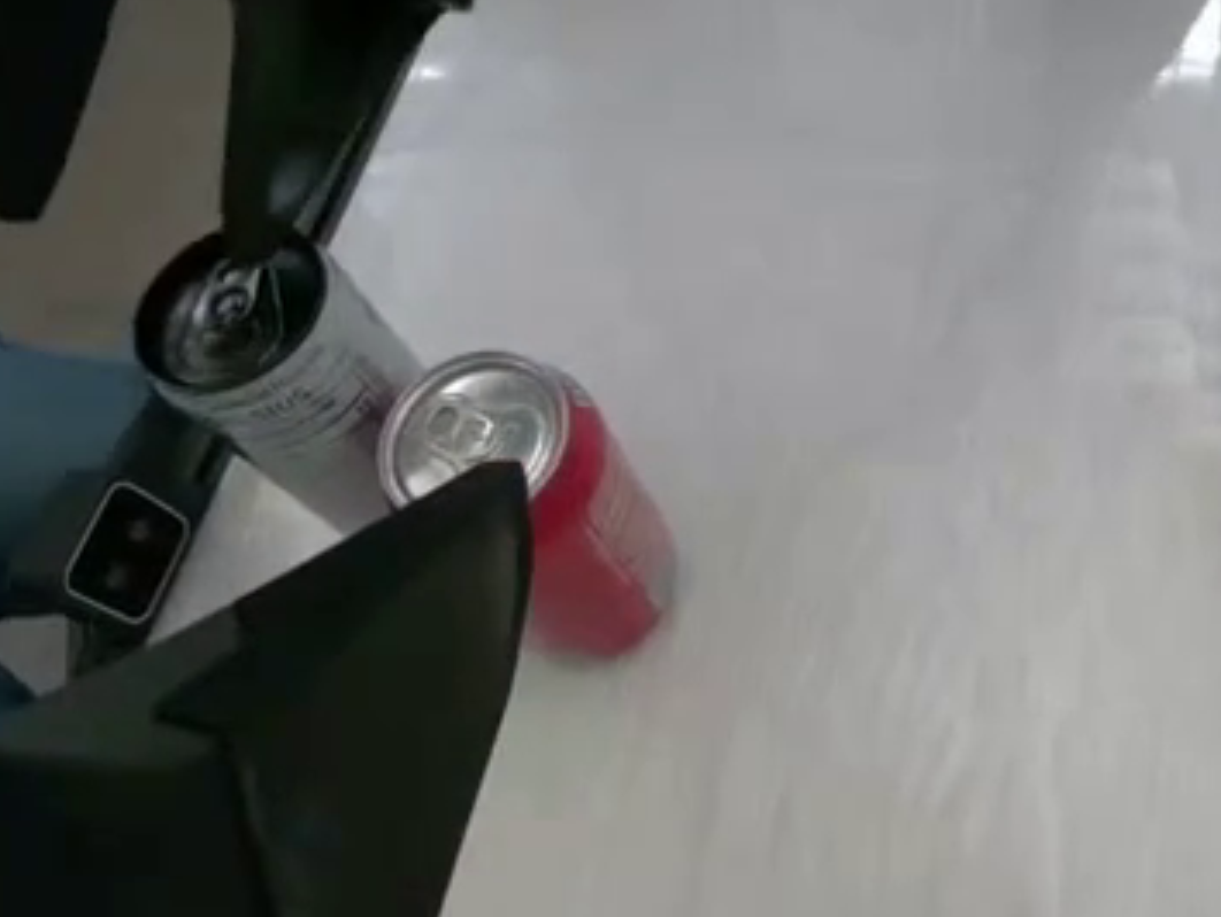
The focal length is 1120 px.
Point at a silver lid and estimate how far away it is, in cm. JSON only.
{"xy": [481, 411], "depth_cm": 30.6}
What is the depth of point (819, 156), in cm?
50.1
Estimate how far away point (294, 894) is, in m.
0.07
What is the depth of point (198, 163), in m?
1.60
